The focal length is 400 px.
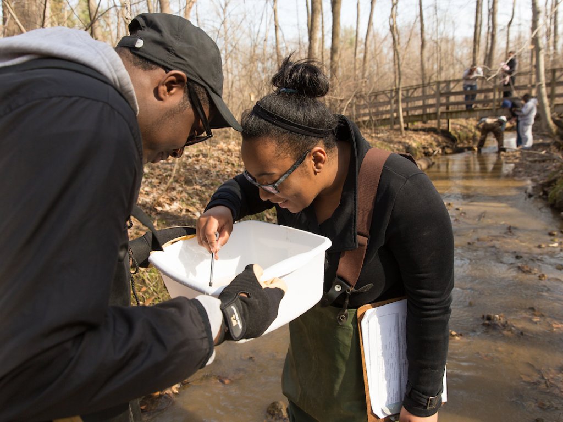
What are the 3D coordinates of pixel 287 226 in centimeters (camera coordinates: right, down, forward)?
(3, 8, 199)

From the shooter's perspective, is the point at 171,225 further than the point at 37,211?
Yes

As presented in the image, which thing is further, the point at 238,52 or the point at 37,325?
the point at 238,52

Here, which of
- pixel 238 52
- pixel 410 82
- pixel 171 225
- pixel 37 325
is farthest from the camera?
pixel 410 82

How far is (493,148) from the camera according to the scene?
1606 centimetres

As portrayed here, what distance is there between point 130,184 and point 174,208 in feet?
16.3

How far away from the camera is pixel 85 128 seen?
0.78 metres

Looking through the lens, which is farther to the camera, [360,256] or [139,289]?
[139,289]

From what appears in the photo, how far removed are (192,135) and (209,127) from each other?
0.25ft

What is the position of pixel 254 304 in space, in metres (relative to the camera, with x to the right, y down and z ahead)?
(-0.08, 0.27, 1.15)

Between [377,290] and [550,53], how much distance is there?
983 inches

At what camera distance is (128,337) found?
32.9 inches

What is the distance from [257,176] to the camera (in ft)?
5.54

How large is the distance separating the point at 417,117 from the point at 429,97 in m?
1.15

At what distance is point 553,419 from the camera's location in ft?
9.41

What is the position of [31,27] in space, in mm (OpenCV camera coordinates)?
(-3471, -2549, 5547)

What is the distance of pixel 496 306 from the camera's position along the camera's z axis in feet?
14.6

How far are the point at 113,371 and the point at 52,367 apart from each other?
4.4 inches

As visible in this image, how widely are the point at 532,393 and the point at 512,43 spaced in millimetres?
42585

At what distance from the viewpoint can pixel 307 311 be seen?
1.92m

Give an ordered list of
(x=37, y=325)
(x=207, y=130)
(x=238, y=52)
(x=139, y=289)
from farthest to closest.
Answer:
(x=238, y=52)
(x=139, y=289)
(x=207, y=130)
(x=37, y=325)

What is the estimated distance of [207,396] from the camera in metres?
3.23

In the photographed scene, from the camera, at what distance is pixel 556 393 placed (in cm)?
311
